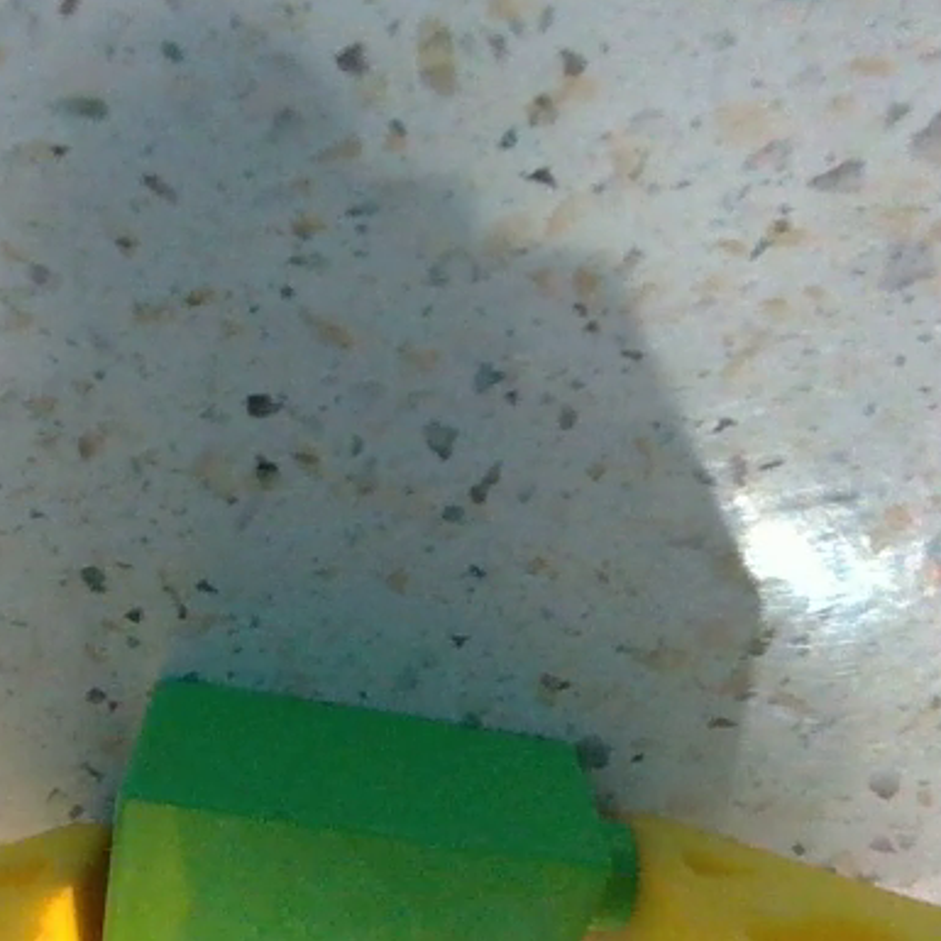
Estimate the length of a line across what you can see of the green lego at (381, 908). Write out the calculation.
Real size ≈ 3.8 cm
Edge pixels: (112, 868), (581, 939)
Apparent size = √((581 - 112)² + (939 - 868)²) = 474 px
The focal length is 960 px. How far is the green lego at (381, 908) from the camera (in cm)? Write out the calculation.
Depth = focal length · real size / apparent size = 960 · 3.8 / 474 = 7.7 cm
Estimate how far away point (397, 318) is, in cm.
7.2
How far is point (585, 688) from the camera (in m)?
0.085
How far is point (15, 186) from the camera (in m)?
0.069
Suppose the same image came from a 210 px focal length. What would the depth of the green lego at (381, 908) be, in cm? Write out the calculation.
Depth = focal length · real size / apparent size = 210 · 3.8 / 474 = 1.7 cm
